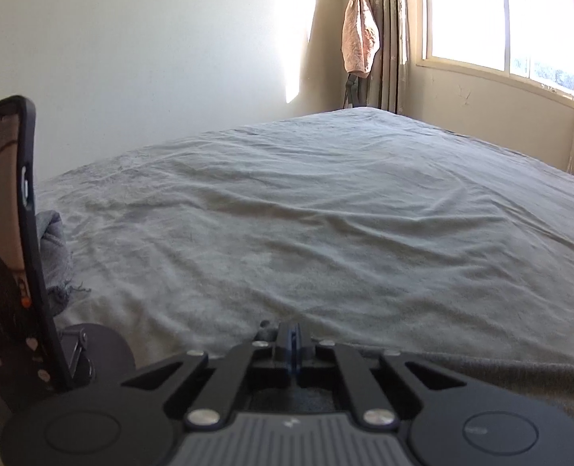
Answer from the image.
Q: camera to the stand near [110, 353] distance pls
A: 0.150 m.
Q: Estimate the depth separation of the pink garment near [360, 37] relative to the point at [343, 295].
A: 1.620 m.
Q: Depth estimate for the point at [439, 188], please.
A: 0.416 m.
